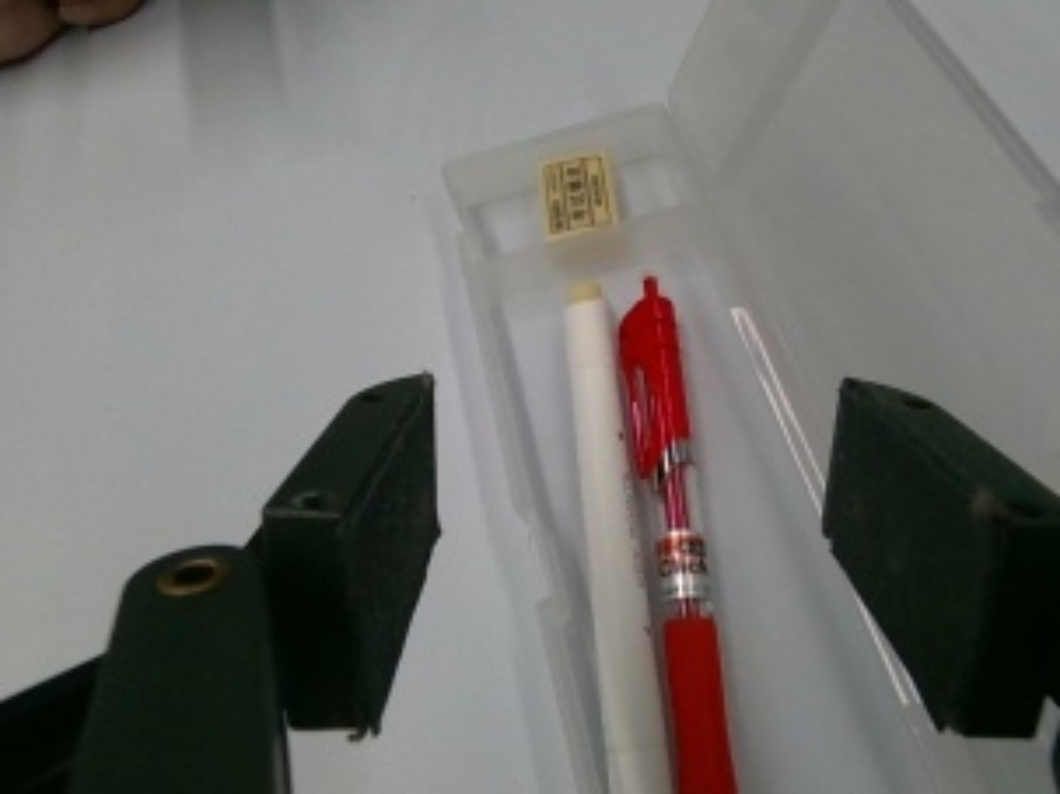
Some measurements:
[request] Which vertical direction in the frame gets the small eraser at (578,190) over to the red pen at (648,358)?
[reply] down
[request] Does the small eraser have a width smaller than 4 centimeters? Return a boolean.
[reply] true
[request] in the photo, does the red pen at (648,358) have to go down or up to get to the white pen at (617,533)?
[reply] down
